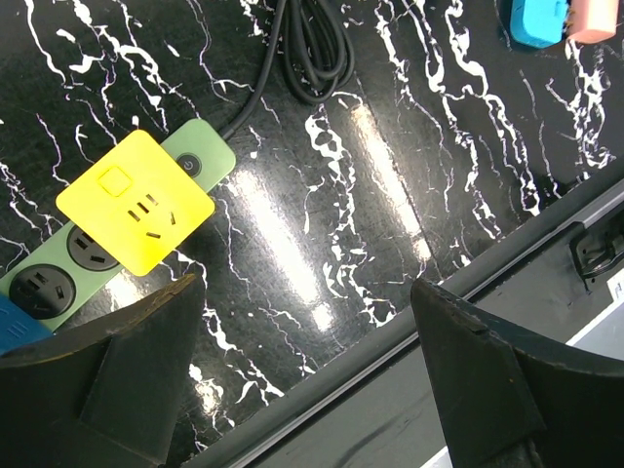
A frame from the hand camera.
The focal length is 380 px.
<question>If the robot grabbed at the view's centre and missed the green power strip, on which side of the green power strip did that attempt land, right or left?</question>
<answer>Right.</answer>
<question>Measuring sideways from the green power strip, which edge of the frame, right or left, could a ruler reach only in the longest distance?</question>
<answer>Right.</answer>
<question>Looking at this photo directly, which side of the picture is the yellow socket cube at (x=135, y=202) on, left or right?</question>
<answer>Left.</answer>
